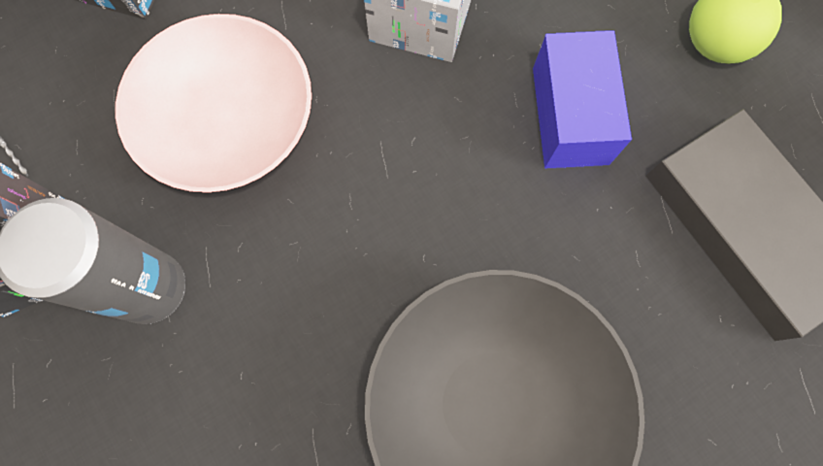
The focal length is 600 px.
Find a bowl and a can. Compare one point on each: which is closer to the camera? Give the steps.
Bowl: at (503, 380), depth ≈ 41.8 cm
Can: at (87, 263), depth ≈ 30.9 cm
Depths: 30.9 < 41.8
Closer: can
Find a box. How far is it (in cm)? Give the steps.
Location: (751, 221)
Opposite edges: (714, 263), (809, 188)
Span in pixels = sqrt((809 - 714)^2 + (263 - 188)^2) = 121 px
Real span ≈ 8.1 cm
Depth = focal length * real span / span in pixels = 600 * 8.1 / 121 = 40.2 cm
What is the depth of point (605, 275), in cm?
44.1
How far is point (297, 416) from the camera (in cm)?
41.6
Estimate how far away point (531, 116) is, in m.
0.47
